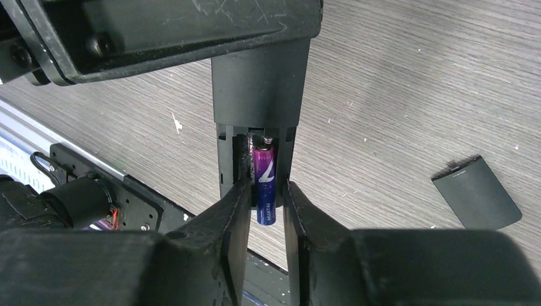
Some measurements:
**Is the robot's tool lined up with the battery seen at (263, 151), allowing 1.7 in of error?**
yes

